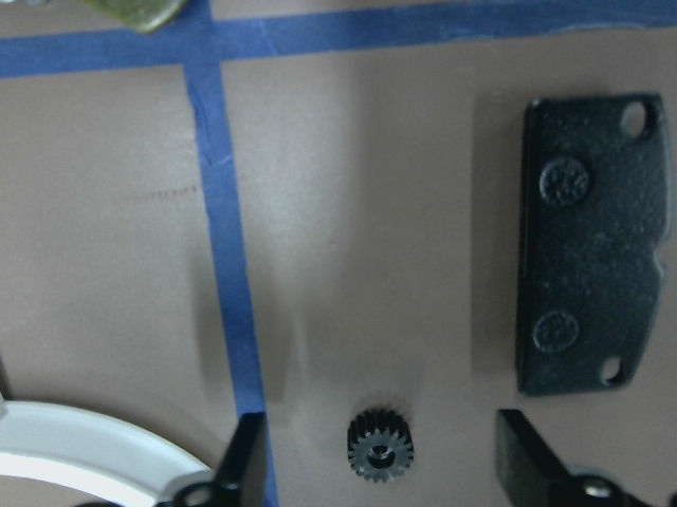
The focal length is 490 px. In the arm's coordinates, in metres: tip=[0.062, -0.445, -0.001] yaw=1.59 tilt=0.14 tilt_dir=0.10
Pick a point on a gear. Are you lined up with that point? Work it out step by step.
Gear: at (381, 453)
Spot straight below the gripper: (379, 431)
Gap right in the picture ≈ 0.000 m
Gap up in the picture ≈ -0.008 m
Picture right, in the arm's axes = (cos(yaw), sin(yaw)) = (cos(1.59), sin(1.59)) = (-0.019, 1.000)
Picture up, in the arm's axes = (-sin(yaw), cos(yaw)) = (-1.000, -0.019)
Move = gap right · picture right + gap up · picture up = 0.000 · (-0.019, 1.000) + (-0.008) · (-1.000, -0.019) = (0.008, 0.000) m
Target = tip + move = (0.062, -0.445) + (0.008, 0.000) = (0.070, -0.445) m
Distance to move = √(0.008² + 0.000²) = 0.008 m
Lined up (within 0.02 m)? 0.008 < 0.02, so yes
